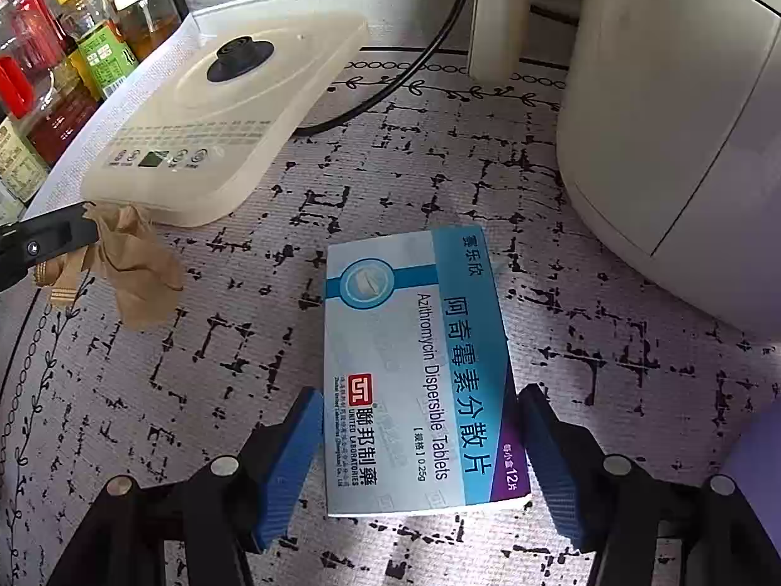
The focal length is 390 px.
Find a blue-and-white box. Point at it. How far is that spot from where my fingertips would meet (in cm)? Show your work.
Where the fingertips would meet: at (421, 397), depth ≈ 12.9 cm
Blue-and-white box: at (420, 394), depth ≈ 12.0 cm
Ahead = object depth − fingertip depth = 12.0 − 12.9 = -0.9 cm
Right of the fingertips ≈ -0.1 cm
Down from the fingertips ≈ -0.4 cm
Total distance = √(ahead² + right² + down²) = √((-0.9)² + (-0.1)² + (-0.4)²) = 1.0 cm
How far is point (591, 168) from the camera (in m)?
0.144
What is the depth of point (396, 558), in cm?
11.7
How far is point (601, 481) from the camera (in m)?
0.071
